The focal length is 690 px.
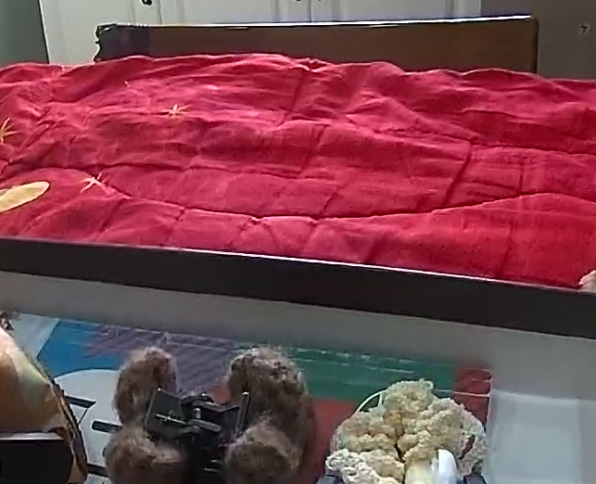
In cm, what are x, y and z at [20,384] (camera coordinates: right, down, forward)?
(-7.7, 3.6, 17.5)

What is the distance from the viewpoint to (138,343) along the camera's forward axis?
0.236m

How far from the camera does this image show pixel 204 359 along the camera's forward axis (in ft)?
0.740

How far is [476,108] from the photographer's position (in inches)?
16.37

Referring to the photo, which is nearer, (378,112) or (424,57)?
(378,112)

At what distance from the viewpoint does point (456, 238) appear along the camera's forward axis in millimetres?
288

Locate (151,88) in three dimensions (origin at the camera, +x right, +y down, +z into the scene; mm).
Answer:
(-111, -115, 501)

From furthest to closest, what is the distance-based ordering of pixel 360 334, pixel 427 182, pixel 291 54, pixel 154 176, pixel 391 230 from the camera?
pixel 291 54 → pixel 154 176 → pixel 427 182 → pixel 391 230 → pixel 360 334

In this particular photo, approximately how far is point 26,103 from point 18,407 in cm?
37.8

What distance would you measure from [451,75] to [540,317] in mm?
309

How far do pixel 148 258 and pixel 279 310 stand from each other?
0.050 metres

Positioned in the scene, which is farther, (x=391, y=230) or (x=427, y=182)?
(x=427, y=182)

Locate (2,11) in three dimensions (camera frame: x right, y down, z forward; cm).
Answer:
(-98.7, -77.0, 204.6)

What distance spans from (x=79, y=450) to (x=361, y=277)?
0.330ft

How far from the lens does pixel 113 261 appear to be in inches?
9.40

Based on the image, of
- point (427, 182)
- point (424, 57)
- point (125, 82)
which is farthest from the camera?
point (424, 57)

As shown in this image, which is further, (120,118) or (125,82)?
(125,82)

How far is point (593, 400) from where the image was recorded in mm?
190

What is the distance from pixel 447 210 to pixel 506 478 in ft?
0.537

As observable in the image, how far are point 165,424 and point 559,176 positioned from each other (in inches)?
9.97

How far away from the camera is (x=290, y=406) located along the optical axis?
16.8cm

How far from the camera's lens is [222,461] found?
161mm

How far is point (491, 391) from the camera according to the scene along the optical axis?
7.92 inches
